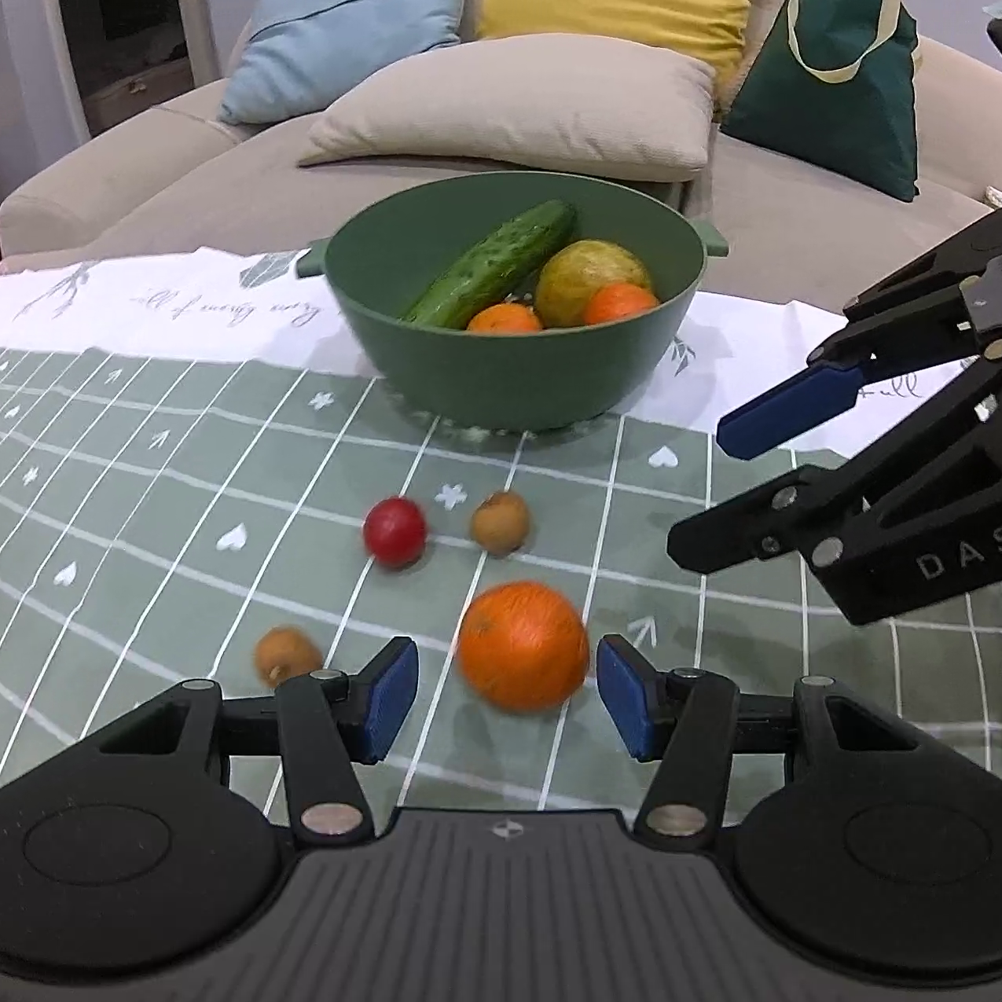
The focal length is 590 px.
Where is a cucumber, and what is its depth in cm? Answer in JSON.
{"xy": [513, 251], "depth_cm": 31.4}
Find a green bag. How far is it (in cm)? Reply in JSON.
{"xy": [846, 117], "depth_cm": 47.9}
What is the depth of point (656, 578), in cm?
24.2
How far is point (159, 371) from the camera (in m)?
0.35
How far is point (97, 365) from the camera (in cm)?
36.0
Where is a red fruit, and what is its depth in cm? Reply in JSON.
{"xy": [395, 528], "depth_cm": 23.6}
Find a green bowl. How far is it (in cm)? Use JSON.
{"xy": [557, 376], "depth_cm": 23.6}
